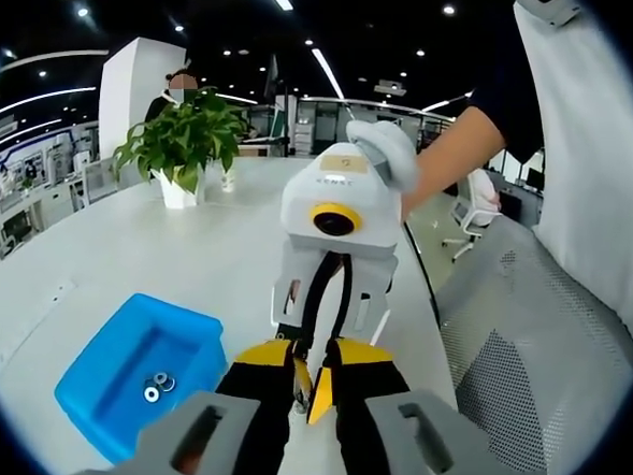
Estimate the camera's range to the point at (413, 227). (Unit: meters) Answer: about 2.62 m
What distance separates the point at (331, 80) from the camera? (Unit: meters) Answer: about 4.49 m
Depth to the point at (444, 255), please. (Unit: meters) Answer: about 1.99 m
